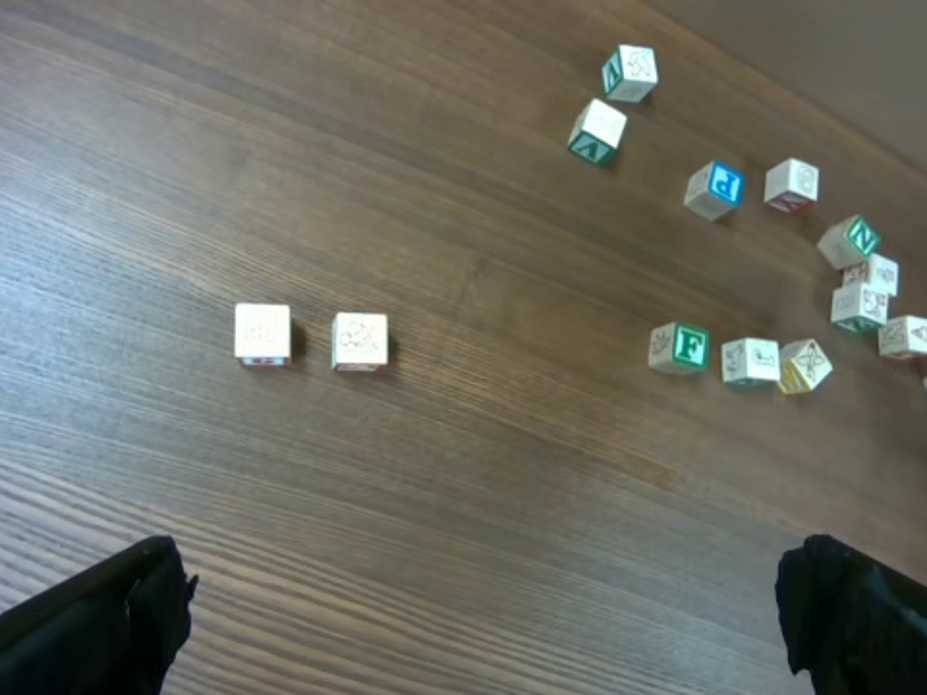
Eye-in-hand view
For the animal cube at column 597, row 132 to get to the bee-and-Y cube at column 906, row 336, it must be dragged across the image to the right.
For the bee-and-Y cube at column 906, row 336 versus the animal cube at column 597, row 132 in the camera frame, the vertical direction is down.
